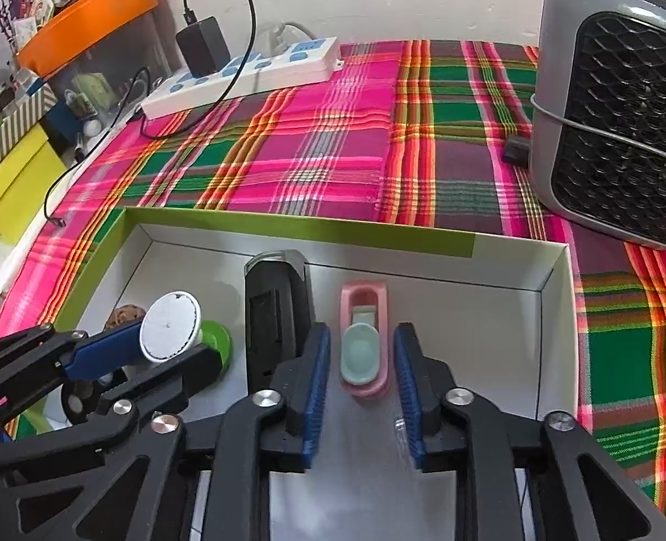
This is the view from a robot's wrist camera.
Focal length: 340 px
distance camera the surface at <595, 459>
Tell me briefly.
=> 4.8 centimetres or so.
what depth is the surface at <302, 321> at
Tell me briefly.
=> Somewhere near 13.8 centimetres.
i need the depth for the surface at <146, 392>
Tell me briefly.
=> Roughly 10.1 centimetres.
Checking: how far is the surface at <368, 503> from my camera right now? Answer in a sentence.
=> It's roughly 10.4 centimetres from the lens.
how about the surface at <403, 117>, is it farther than 10 centimetres from the camera
Reply YES or NO.
=> YES
Can you see whether the surface at <395, 439> or the surface at <304, 98> is farther from the camera? Answer in a sentence.
=> The surface at <304, 98> is the farther one.
